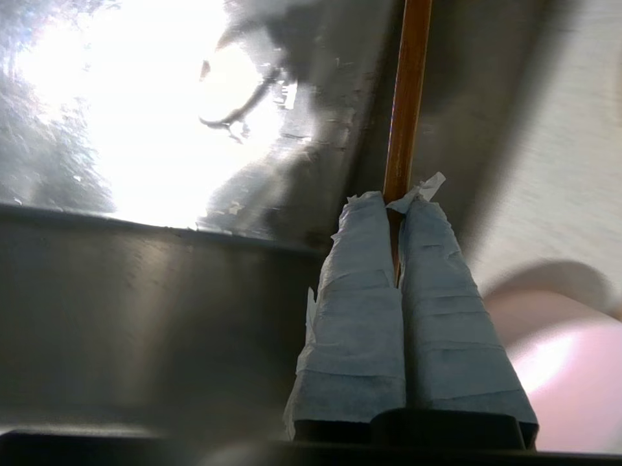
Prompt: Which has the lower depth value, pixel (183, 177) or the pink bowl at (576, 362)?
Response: pink bowl at (576, 362)

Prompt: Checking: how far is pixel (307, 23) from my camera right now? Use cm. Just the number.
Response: 35.5

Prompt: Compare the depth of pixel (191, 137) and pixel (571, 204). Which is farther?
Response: pixel (191, 137)

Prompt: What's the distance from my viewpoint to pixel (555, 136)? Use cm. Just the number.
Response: 19.4

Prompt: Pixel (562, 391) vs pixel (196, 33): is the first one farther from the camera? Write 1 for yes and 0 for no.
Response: 0

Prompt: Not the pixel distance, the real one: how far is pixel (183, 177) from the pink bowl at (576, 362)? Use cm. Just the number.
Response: 34.3

